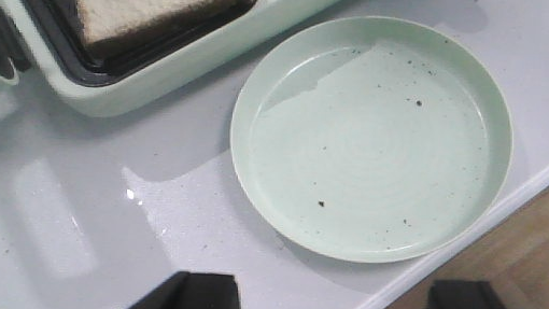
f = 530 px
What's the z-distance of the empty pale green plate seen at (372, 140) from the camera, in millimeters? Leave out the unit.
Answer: 363
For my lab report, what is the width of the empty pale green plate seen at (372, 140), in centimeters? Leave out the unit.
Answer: 18.4
